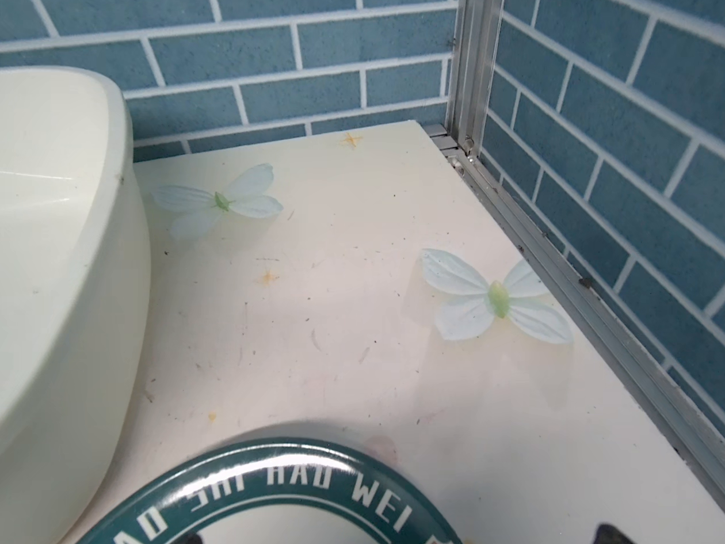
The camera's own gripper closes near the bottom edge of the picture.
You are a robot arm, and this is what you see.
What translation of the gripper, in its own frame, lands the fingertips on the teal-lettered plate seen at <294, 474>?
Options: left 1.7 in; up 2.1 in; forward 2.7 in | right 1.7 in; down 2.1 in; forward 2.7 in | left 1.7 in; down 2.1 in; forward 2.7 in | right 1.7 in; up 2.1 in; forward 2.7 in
left 1.7 in; down 2.1 in; forward 2.7 in

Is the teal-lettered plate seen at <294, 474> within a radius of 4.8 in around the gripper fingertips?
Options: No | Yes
Yes

